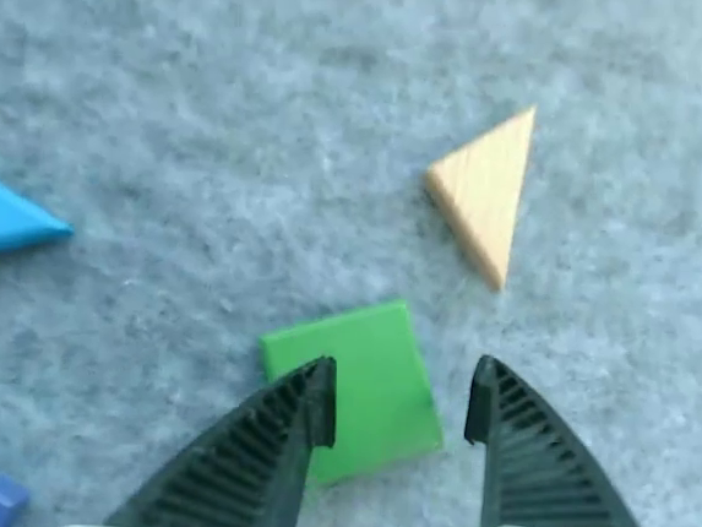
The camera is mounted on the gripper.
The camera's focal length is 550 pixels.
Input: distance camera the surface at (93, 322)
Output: approximately 0.128 m
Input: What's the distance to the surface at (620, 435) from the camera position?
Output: approximately 0.139 m
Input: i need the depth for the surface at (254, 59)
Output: approximately 0.141 m
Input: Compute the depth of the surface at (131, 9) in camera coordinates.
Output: approximately 0.139 m
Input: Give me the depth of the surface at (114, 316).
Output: approximately 0.129 m
